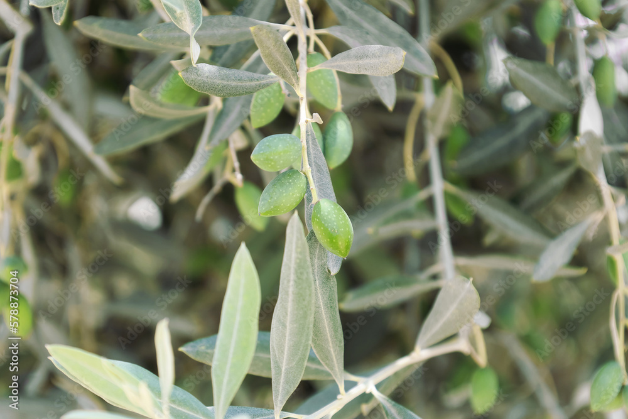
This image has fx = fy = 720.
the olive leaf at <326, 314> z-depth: 25.7 centimeters
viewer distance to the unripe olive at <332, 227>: 23.1 centimeters
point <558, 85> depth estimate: 33.1 centimeters
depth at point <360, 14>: 29.2 centimeters
